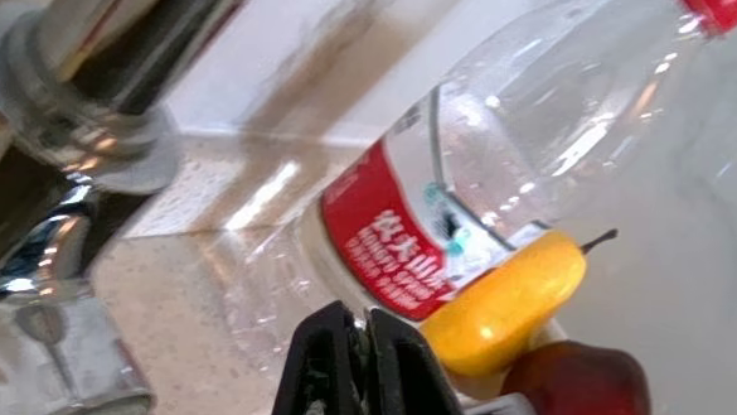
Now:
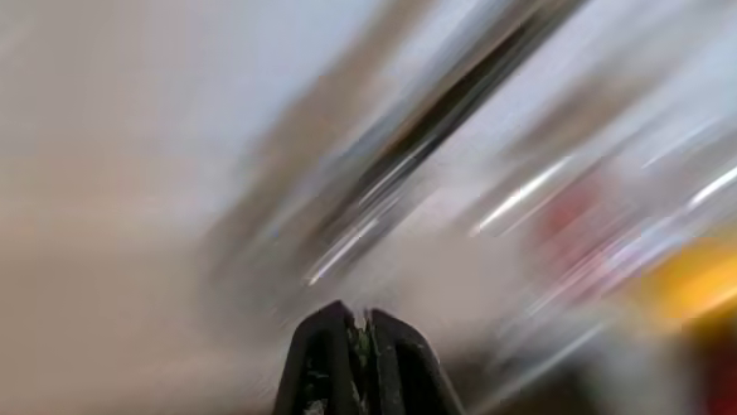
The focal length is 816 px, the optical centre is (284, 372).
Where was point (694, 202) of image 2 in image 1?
[563, 163]
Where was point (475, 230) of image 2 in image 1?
[218, 249]
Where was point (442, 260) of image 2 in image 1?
[183, 294]
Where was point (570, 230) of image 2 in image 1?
[384, 223]
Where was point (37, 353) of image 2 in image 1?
out of view
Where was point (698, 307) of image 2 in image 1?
[499, 329]
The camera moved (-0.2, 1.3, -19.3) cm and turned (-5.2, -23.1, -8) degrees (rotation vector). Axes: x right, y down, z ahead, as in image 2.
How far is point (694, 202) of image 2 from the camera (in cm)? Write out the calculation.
Same point in image 1: (563, 163)
Lens distortion: small
With the camera's turn undone = (563, 163) rotated by (5.2, 23.1, 8) degrees = (1082, 91)
Disparity in x = 1082 - 694 = 388 px
Pixels from centre = 1082 - 284 = 798 px
Depth = (focal length * move right - pixels from centre * move ahead) / disparity = (816 * (-0.2) - 798 * (-19.3)) / 388 = (-163.2 - (-15401.4)) / 388 = 15238.2 / 388 = 39.3 cm
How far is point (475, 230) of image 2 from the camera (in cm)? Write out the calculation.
Same point in image 1: (218, 249)
Lens distortion: small
With the camera's turn undone = (218, 249) rotated by (5.2, 23.1, 8) degrees = (583, 178)
Disparity in x = 583 - 475 = 108 px
Pixels from centre = 583 - 284 = 299 px
Depth = (focal length * move right - pixels from centre * move ahead) / disparity = (816 * (-0.2) - 299 * (-19.3)) / 108 = (-163.2 - (-5770.7)) / 108 = 5607.5 / 108 = 51.9 cm
